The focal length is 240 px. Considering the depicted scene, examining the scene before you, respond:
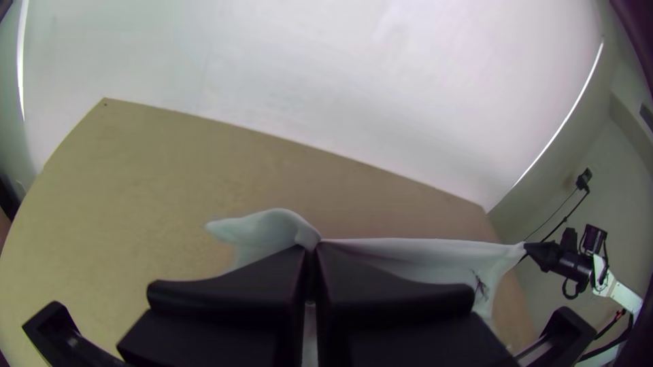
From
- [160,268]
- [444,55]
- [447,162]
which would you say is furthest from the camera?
[447,162]

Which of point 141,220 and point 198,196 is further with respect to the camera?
point 198,196

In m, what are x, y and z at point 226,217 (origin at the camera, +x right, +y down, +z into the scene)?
(-0.107, 0.039, 0.283)

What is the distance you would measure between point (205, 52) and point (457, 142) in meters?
0.651

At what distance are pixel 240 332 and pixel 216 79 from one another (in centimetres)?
43.1

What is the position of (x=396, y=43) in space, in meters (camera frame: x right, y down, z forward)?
(0.161, -0.271, 0.363)

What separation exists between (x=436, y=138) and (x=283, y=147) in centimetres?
39.9

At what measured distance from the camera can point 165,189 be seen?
264 mm

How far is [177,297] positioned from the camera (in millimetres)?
37

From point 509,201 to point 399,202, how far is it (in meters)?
0.953

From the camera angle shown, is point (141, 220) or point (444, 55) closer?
point (141, 220)

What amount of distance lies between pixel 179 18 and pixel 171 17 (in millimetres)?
16

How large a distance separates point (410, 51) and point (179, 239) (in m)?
0.494

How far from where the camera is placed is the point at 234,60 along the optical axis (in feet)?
1.159

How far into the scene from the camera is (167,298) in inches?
1.45

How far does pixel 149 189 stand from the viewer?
0.828 feet

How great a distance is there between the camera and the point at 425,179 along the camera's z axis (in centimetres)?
65.5

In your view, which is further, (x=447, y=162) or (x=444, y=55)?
(x=447, y=162)

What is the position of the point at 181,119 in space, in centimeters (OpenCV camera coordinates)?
(-23.3, -12.0, 36.6)

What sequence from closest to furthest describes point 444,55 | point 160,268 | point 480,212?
point 160,268 < point 444,55 < point 480,212

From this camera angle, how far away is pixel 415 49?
373 millimetres

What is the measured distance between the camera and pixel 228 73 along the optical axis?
0.369m

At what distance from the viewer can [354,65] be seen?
394 mm
